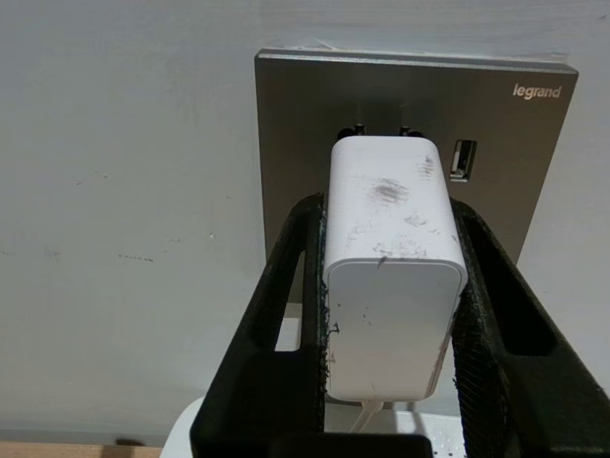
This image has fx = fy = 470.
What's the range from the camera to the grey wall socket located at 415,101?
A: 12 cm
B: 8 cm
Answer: A
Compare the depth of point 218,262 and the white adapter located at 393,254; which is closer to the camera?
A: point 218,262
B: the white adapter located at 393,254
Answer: B
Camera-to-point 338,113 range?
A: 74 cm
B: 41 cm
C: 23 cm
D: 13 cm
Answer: D
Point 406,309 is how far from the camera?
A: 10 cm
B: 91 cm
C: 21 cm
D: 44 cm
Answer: A
